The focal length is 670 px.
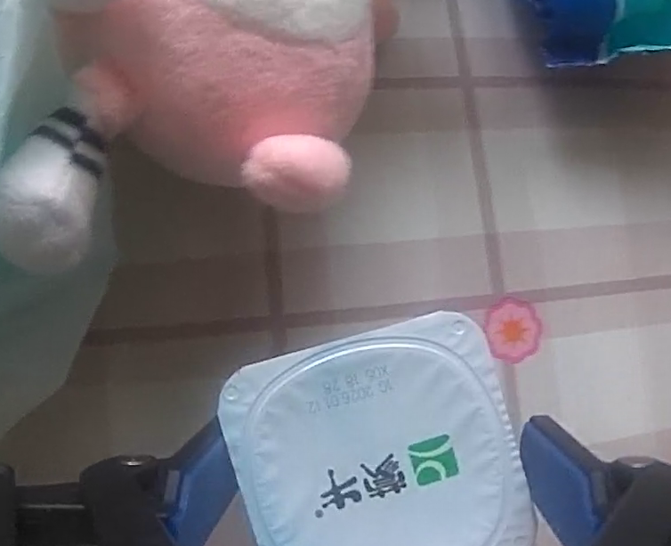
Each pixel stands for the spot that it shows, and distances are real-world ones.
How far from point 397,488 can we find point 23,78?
114 mm

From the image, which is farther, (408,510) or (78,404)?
(78,404)

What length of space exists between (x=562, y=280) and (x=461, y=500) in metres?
0.117

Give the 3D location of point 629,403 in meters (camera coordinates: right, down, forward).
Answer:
(0.101, 0.045, 0.210)

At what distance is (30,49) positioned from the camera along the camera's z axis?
4.96 inches

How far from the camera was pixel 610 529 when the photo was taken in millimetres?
74

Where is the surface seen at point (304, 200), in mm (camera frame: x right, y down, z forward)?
(-7, -15, 142)

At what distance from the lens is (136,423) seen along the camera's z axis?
196 millimetres

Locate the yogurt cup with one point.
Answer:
(376, 473)

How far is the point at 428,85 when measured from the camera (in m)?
0.225

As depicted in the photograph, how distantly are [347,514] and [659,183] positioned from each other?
17.9cm

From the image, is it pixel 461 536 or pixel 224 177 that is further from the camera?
pixel 224 177

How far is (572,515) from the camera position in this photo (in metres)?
0.099

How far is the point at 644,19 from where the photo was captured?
198 mm

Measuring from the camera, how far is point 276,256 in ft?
0.689

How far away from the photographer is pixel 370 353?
0.441 ft

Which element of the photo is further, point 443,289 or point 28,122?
point 443,289

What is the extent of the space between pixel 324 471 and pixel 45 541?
5.6 centimetres
